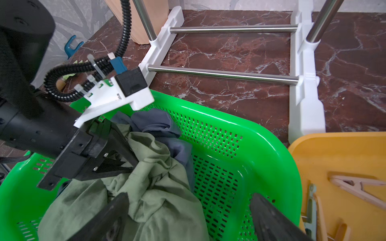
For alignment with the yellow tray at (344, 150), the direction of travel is right.
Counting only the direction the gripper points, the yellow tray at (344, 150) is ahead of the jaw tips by 9.8 centimeters.
